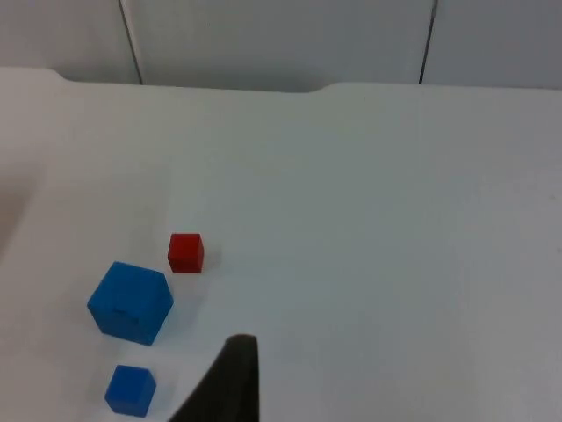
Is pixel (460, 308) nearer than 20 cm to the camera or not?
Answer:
nope
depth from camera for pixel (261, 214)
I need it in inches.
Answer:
24 in
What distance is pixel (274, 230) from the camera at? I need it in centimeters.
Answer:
59 cm
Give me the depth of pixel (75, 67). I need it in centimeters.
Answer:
79 cm
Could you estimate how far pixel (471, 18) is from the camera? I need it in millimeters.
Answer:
686 mm
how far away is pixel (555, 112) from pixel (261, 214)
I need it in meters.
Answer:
0.43 m
